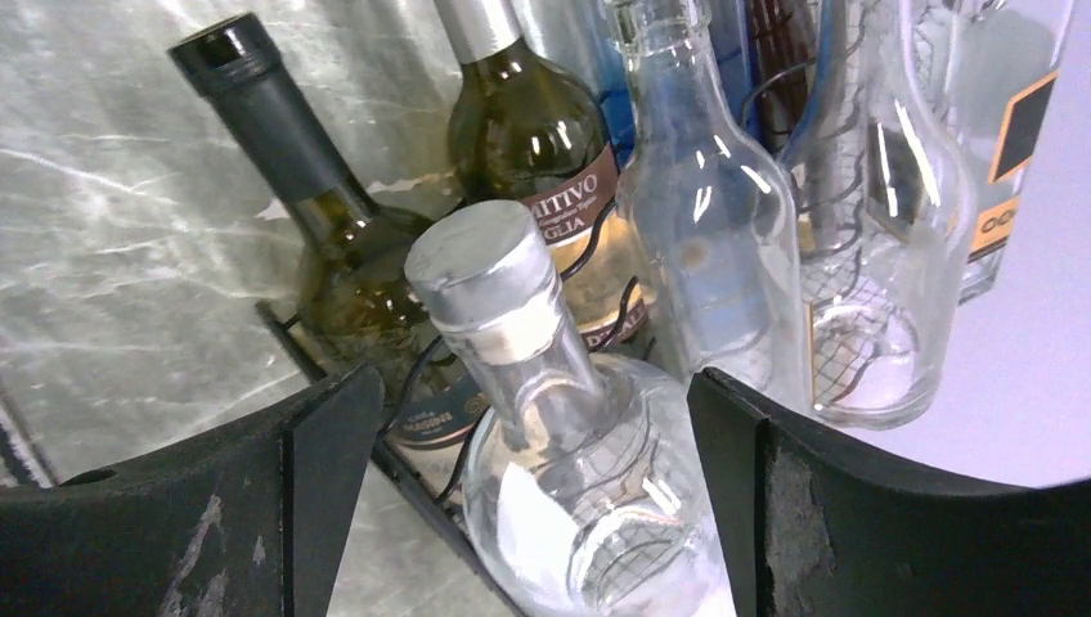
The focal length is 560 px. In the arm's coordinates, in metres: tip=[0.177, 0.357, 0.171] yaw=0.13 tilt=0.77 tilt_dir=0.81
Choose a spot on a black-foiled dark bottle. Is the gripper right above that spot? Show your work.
Black-foiled dark bottle: pixel (362, 314)
Where the gripper would land: (534, 375)
Error right in the image: about -0.015 m
Error up in the image: about -0.012 m (measured parallel to the ground, though from here the point appears above the landing spot)
Image right, in the arm's axes = (cos(yaw), sin(yaw)) = (cos(0.13), sin(0.13)) = (0.992, 0.130)
Image up, in the arm's axes = (-sin(yaw), cos(yaw)) = (-0.130, 0.992)
Move = error right * image right + error up * image up = -0.015 * (0.992, 0.130) + (-0.012) * (-0.130, 0.992) = (-0.013, -0.014) m
Target = tip + move = (0.177, 0.357) + (-0.013, -0.014) = (0.164, 0.343) m
Length of the move = sqrt((-0.013)^2 + (-0.014)^2) = 0.019 m
Lined up (within 0.02 m)? 0.019 < 0.02, so yes
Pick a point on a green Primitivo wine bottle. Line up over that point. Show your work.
Green Primitivo wine bottle: pixel (528, 138)
Where the gripper would land: (534, 375)
Error right in the image: about 0.060 m
Error up in the image: about 0.049 m
Image right, in the arm's axes = (cos(yaw), sin(yaw)) = (cos(0.13), sin(0.13)) = (0.992, 0.130)
Image up, in the arm's axes = (-sin(yaw), cos(yaw)) = (-0.130, 0.992)
Move = error right * image right + error up * image up = 0.060 * (0.992, 0.130) + 0.049 * (-0.130, 0.992) = (0.053, 0.056) m
Target = tip + move = (0.177, 0.357) + (0.053, 0.056) = (0.230, 0.413) m
Length of the move = sqrt(0.053^2 + 0.056^2) = 0.077 m
Lined up before the move (within 0.02 m)? 0.077 >= 0.02, so no
